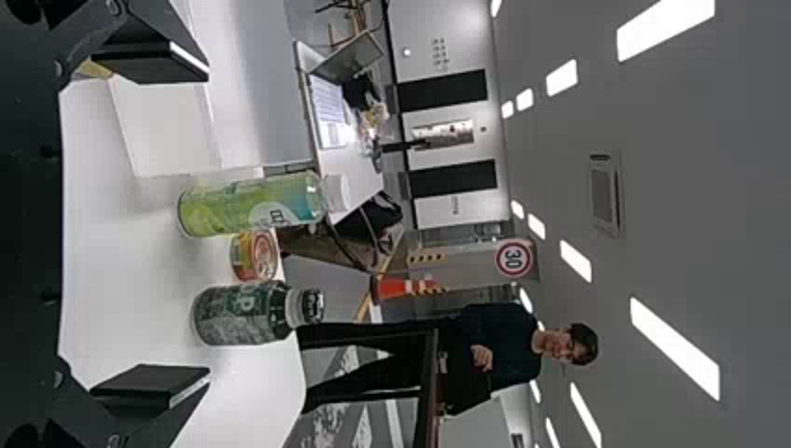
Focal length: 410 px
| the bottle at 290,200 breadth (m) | 0.050 |
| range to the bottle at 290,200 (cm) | 41.9 |
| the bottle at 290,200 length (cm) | 18.1 |
